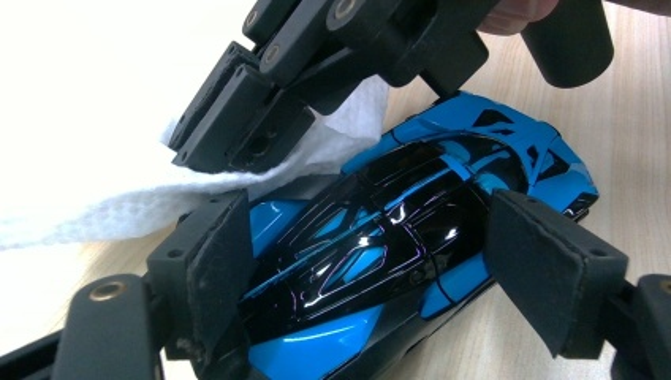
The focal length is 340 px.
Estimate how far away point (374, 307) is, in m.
0.085
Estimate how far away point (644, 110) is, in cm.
16.7
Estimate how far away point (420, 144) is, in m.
0.111
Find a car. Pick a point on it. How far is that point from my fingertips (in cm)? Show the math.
Where the fingertips would meet: pixel (365, 213), depth ≈ 11.4 cm
Car: pixel (369, 233), depth ≈ 9.1 cm
Ahead = object depth − fingertip depth = 9.1 − 11.4 = -2.3 cm
Right of the fingertips ≈ -0.1 cm
Down from the fingertips ≈ 0.4 cm
Straight-line distance = √(ahead² + right² + down²) = √((-2.3)² + (-0.1)² + 0.4²) = 2.3 cm
